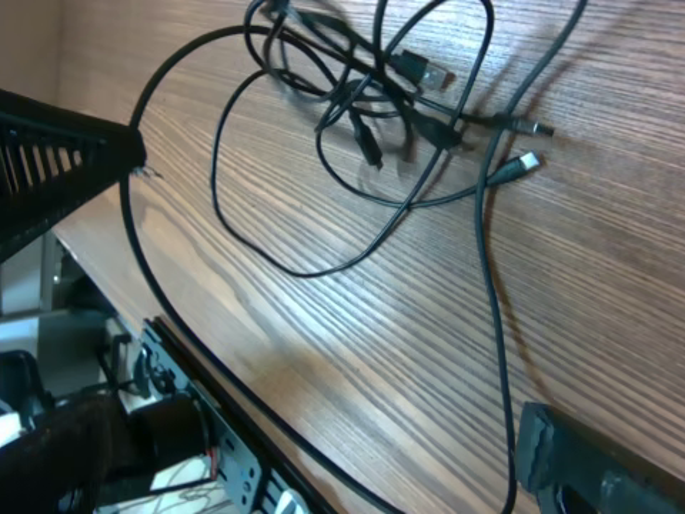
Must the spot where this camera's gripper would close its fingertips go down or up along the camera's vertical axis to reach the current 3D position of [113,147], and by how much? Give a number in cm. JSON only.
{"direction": "up", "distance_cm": 7.9}

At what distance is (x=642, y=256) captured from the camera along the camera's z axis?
0.719 feet

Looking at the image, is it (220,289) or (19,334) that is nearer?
(220,289)

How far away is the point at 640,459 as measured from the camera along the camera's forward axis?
22.8 cm

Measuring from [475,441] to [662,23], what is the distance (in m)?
0.235

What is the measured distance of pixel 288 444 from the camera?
1.335 ft

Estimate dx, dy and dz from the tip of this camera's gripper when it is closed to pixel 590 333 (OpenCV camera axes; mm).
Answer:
(129, 4, 143)

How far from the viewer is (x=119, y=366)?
2.552 m

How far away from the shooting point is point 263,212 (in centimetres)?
39.7

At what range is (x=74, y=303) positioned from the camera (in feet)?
7.277

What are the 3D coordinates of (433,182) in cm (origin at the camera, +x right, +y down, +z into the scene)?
(5.5, -4.6, 28.7)

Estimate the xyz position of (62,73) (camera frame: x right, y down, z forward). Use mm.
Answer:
(-432, -282, 685)

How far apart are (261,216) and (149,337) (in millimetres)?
229

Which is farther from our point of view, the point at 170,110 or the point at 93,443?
the point at 170,110

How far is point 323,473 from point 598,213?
287 mm

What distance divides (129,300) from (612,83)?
57.7cm

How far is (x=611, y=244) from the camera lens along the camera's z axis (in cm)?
22.7

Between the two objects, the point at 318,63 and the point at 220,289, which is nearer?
the point at 318,63

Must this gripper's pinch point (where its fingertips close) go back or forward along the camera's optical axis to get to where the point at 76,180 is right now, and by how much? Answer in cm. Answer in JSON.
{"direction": "forward", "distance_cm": 7.7}

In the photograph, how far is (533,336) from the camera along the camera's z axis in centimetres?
25.6

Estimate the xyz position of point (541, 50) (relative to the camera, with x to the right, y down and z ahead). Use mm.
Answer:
(101, -105, 238)

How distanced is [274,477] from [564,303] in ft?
0.918

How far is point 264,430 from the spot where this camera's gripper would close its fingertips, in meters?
0.361

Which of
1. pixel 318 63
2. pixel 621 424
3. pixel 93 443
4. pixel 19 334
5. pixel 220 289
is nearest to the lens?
pixel 93 443

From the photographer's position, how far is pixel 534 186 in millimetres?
248

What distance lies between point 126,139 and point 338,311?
0.205 metres

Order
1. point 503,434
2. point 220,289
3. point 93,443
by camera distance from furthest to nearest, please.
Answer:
point 220,289 > point 503,434 > point 93,443
